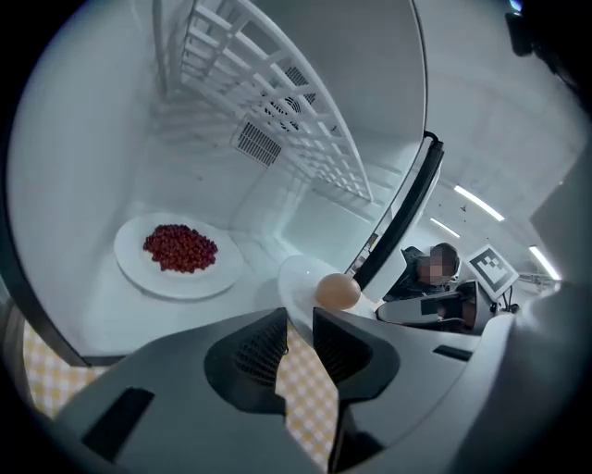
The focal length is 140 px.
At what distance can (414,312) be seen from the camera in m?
0.125

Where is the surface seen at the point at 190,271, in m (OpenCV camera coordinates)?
(-0.112, 0.034, 0.123)

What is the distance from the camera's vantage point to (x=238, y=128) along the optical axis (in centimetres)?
19.0

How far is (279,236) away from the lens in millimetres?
392

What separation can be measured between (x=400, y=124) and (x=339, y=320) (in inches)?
15.07

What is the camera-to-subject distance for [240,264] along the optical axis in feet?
0.598

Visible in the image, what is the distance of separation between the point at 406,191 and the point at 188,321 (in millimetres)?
408

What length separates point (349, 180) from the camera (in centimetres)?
24.6

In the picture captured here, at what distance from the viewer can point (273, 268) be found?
0.790 ft

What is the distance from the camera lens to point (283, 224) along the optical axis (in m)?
0.389

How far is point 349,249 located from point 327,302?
18.8 centimetres

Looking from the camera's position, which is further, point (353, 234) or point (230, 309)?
point (353, 234)

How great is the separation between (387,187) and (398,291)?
893 mm

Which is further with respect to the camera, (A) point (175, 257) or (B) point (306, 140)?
(B) point (306, 140)

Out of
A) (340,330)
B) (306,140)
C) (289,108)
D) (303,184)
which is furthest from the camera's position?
(303,184)

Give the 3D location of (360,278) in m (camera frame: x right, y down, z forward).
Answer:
(0.141, 0.089, 0.293)

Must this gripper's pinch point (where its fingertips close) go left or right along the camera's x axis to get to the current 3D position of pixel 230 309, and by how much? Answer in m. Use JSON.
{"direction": "left", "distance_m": 0.078}

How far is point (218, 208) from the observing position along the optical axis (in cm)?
24.7

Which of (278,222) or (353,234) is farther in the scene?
(278,222)

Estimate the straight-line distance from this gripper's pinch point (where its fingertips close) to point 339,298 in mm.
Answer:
44

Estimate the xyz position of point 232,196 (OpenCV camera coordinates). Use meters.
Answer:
(-0.128, -0.083, 0.255)

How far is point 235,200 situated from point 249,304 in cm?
20.3

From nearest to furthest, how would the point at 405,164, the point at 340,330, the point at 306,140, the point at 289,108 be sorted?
1. the point at 340,330
2. the point at 289,108
3. the point at 306,140
4. the point at 405,164

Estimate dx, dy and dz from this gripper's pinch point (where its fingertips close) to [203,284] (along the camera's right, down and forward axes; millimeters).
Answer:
(-103, -7, 13)

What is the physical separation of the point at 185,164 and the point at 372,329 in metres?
0.291

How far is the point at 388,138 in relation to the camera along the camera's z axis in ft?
0.839

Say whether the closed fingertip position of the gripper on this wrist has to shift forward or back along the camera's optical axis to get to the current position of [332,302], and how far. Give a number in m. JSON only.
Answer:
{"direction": "forward", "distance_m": 0.025}
